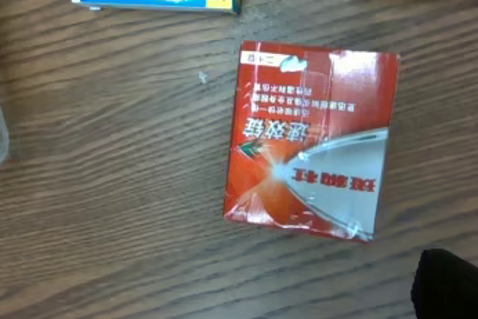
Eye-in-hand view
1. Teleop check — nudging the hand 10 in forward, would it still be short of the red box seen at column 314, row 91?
No.
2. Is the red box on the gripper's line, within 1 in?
No.
